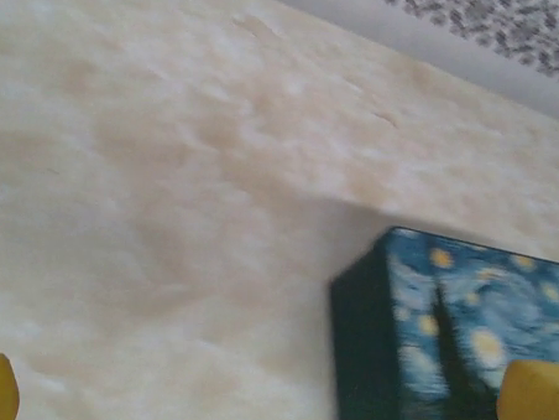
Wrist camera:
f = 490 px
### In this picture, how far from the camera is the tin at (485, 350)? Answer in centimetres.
The camera depth at the tin at (485, 350) is 27.4 cm.

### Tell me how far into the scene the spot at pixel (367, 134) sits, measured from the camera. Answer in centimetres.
From the viewpoint of this photo, the spot at pixel (367, 134) is 44.9 cm away.

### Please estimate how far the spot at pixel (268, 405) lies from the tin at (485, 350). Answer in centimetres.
The Euclidean distance from the spot at pixel (268, 405) to the tin at (485, 350) measures 12.6 cm.

